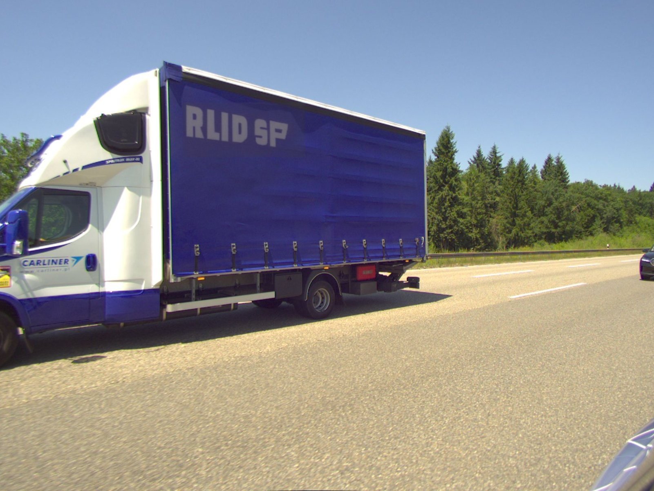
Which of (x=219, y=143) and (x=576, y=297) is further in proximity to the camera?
(x=576, y=297)

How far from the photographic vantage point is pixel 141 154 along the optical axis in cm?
556

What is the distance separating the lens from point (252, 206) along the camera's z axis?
6514mm

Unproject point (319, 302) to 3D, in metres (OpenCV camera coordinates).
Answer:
(-0.16, 1.09, 8.04)

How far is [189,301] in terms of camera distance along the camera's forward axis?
5.96 m

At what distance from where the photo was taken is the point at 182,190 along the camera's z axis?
593cm

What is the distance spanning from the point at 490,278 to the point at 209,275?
13.3 meters

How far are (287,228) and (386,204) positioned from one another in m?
2.71

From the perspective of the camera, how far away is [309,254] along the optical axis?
289 inches

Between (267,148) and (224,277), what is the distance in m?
2.16

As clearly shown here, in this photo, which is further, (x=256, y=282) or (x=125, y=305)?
(x=256, y=282)

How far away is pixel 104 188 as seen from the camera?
544 cm

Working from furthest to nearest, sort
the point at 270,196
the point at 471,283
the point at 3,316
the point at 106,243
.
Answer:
1. the point at 471,283
2. the point at 270,196
3. the point at 106,243
4. the point at 3,316

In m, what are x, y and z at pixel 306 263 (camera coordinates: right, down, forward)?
(-0.38, 0.31, 7.28)

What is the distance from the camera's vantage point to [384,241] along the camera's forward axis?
28.7 ft

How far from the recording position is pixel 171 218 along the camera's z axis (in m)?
5.81

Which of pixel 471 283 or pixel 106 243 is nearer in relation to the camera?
pixel 106 243

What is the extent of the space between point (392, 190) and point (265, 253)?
11.7 ft

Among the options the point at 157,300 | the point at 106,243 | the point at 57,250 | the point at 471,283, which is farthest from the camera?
the point at 471,283

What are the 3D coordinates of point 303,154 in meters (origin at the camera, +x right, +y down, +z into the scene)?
(-0.42, -1.56, 7.23)

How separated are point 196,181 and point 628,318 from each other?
8.33 m

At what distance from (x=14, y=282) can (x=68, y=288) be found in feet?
1.81

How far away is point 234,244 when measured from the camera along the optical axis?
6294mm
